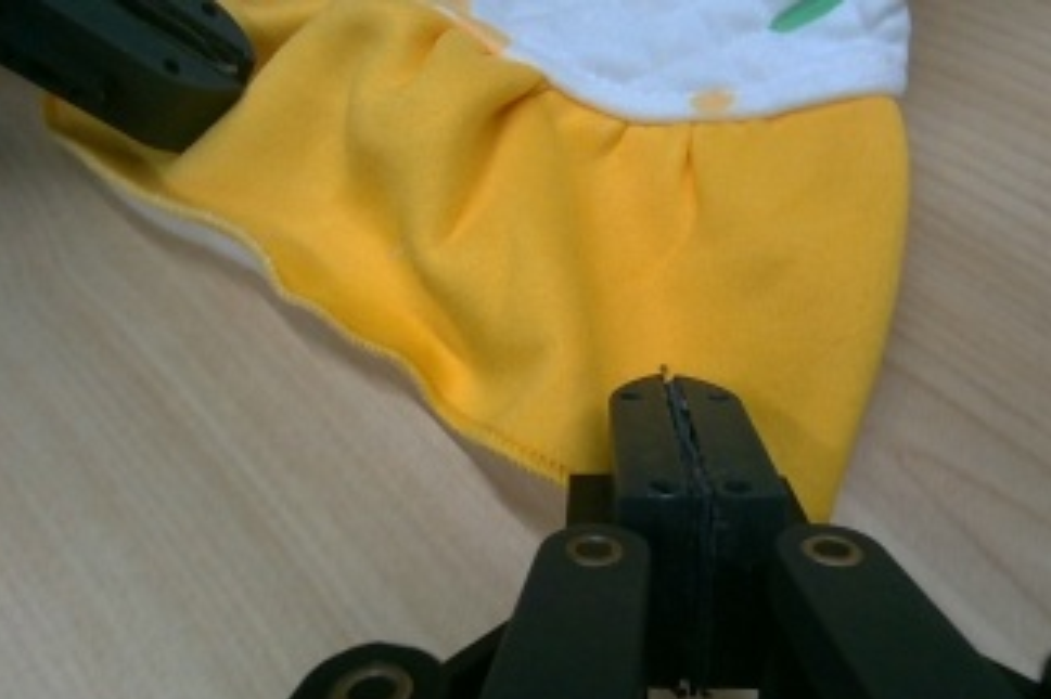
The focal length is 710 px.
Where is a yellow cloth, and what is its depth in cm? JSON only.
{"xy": [548, 248], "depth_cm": 9.7}
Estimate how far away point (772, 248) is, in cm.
9.8
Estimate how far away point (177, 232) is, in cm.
14.2
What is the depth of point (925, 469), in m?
0.11
